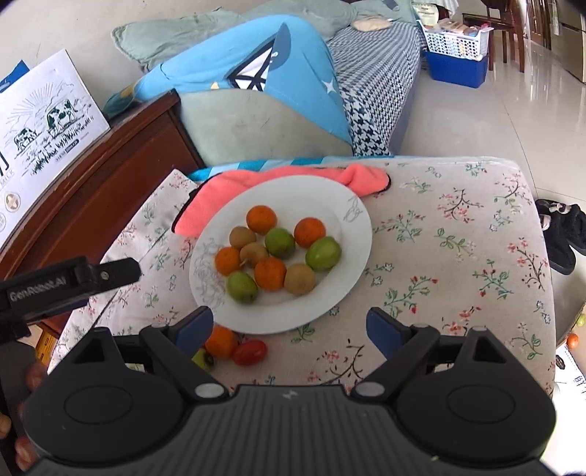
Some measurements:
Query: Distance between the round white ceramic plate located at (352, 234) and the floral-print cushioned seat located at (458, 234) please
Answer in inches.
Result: 4.4 in
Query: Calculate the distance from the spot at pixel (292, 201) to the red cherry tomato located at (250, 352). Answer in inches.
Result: About 7.3 in, straight-line.
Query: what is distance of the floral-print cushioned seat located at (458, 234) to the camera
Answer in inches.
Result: I'd say 9.4 in.
